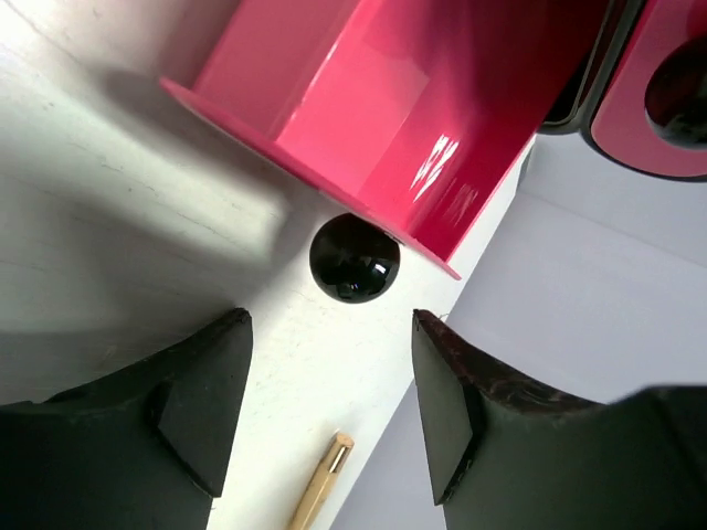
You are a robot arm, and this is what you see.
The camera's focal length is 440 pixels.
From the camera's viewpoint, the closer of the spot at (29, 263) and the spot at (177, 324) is the spot at (29, 263).
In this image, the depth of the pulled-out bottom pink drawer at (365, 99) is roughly 140mm.
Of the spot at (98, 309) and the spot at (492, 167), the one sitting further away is the spot at (492, 167).
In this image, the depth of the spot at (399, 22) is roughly 133mm.
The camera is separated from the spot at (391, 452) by 708mm.
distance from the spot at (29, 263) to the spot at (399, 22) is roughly 119mm
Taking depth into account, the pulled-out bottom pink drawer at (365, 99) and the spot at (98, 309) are 99mm apart.
